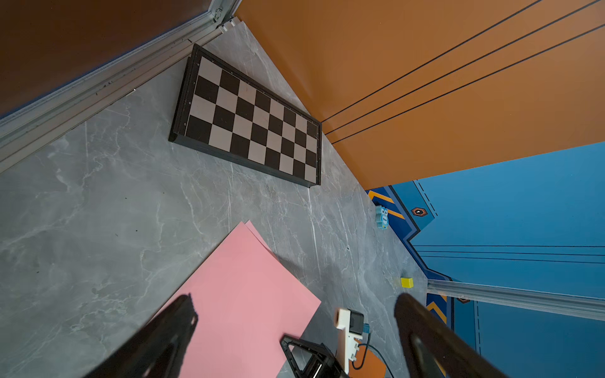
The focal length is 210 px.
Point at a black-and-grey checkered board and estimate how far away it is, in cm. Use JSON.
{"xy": [252, 120], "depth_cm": 40.2}
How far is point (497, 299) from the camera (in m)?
0.786
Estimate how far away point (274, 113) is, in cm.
44.3
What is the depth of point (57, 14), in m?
0.220
